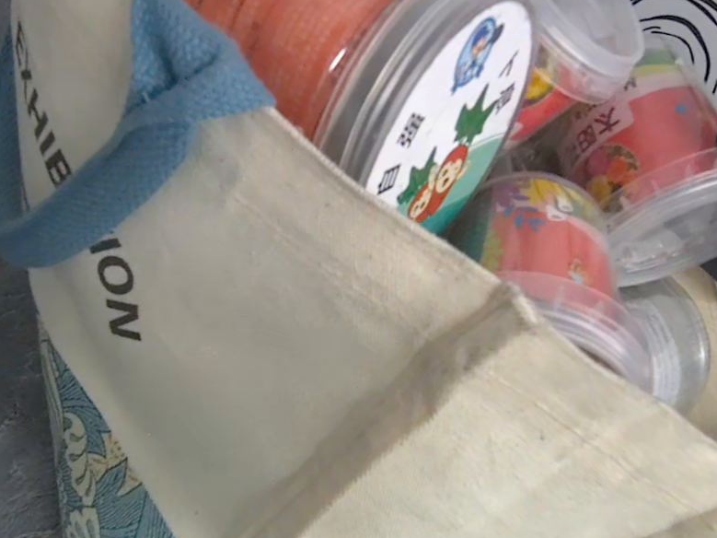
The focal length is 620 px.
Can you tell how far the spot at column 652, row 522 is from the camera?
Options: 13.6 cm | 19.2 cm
19.2 cm
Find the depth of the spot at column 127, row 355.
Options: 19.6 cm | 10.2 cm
19.6 cm
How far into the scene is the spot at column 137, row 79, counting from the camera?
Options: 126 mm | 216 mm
126 mm
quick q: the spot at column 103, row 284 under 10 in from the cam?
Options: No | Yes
Yes
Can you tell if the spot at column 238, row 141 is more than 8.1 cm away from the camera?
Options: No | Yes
Yes
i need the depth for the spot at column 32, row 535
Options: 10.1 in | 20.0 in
10.1 in
